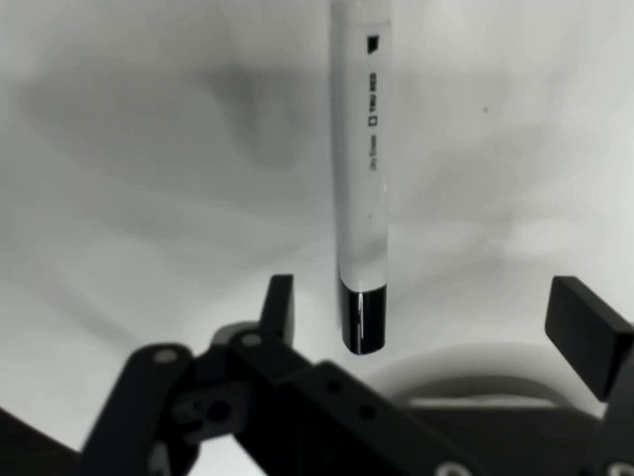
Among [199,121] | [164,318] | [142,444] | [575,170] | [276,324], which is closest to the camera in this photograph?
[142,444]

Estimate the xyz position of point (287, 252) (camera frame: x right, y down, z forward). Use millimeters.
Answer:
(-12, 6, 202)

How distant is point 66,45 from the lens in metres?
0.156

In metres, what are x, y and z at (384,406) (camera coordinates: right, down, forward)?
(0.012, 0.030, 0.087)

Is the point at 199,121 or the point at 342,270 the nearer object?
the point at 199,121

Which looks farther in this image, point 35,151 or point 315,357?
point 315,357

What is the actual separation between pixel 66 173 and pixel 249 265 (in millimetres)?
76

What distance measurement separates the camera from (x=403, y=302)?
220 millimetres

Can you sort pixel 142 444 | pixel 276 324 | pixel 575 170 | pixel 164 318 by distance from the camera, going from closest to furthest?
pixel 142 444
pixel 276 324
pixel 575 170
pixel 164 318

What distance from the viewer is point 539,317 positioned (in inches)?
9.11

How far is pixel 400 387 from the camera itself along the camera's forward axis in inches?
9.79

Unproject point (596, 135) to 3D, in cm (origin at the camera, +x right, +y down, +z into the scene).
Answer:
(10.8, -4.0, 18.4)

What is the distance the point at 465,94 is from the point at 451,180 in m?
0.034

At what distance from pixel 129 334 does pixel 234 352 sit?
0.409 ft

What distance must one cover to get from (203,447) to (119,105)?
182 mm

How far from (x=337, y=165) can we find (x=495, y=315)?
11.0 cm

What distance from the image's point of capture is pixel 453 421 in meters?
0.091

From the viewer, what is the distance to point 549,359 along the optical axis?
0.807 ft

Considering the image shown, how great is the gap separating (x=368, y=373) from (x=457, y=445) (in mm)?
162

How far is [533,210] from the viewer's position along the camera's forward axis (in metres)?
0.200

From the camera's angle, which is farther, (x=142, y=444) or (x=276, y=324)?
(x=276, y=324)

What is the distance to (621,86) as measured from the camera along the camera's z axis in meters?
0.175

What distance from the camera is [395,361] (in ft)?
0.783
